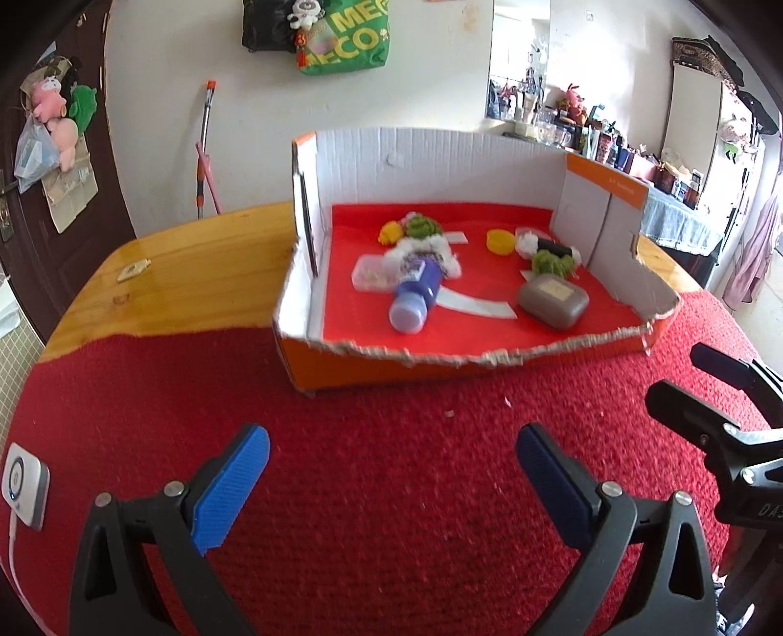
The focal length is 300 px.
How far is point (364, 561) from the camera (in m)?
0.100
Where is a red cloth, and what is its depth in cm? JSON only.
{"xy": [392, 511], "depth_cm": 11.6}
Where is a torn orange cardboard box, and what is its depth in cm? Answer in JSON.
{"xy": [352, 175], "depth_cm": 26.0}
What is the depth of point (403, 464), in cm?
13.3
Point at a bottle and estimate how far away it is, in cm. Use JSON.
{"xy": [420, 281], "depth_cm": 18.2}
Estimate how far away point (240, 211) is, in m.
0.380
